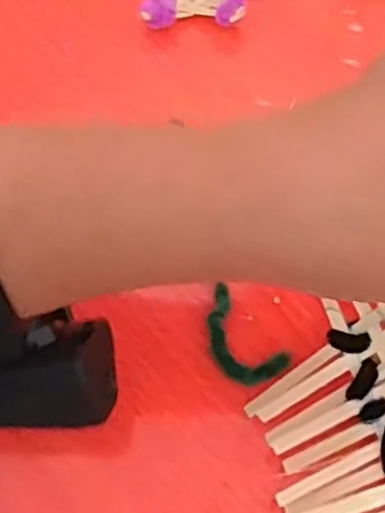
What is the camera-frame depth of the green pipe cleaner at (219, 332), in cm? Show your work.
Edge pixels: (214, 288), (288, 368)
Real span parallel to the image plane ≈ 4.4 cm
Apparent span = √((288 - 214)² + (368 - 288)²) = 109 px
Focal length ≈ 700 px
Distance from the camera = focal length × real span / apparent span = 700 × 4.4 / 109 = 28.3 cm
